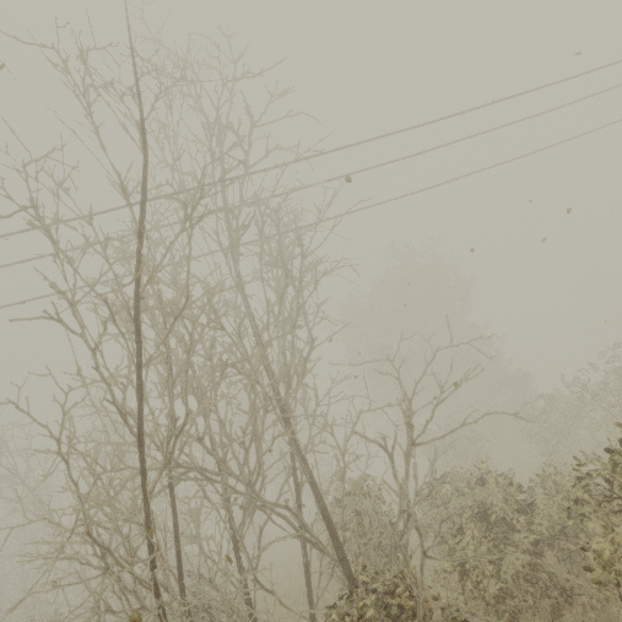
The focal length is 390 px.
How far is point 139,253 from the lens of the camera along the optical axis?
14.9 feet

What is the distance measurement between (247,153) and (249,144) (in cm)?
28

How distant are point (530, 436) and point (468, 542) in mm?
12939

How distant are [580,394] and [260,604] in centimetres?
1483

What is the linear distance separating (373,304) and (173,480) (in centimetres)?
2830

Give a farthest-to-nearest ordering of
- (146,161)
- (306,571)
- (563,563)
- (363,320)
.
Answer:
(363,320)
(563,563)
(306,571)
(146,161)

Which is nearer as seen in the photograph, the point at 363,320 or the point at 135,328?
the point at 135,328

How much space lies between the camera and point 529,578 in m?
7.52

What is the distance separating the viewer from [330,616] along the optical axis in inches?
255

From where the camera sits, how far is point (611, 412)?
14.3 m

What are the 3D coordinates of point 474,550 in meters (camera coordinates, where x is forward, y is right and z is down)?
(7.84, 3.37, 4.92)

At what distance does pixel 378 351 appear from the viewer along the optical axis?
28.1 metres

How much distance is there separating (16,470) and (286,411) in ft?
44.9

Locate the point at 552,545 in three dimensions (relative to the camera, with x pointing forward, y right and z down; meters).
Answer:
(7.73, 4.98, 4.81)

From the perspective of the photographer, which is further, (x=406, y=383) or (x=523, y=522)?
(x=406, y=383)

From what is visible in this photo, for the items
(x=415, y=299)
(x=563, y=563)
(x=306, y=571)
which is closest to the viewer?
(x=306, y=571)

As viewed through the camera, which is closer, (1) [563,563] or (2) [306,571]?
(2) [306,571]

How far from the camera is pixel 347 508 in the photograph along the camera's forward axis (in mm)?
8395

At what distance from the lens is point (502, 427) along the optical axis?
24.9m

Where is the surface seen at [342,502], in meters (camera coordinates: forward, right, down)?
(7.01, 0.59, 3.44)

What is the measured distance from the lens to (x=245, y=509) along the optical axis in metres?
7.06

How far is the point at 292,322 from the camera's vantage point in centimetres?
889

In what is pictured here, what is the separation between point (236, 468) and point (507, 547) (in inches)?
1215
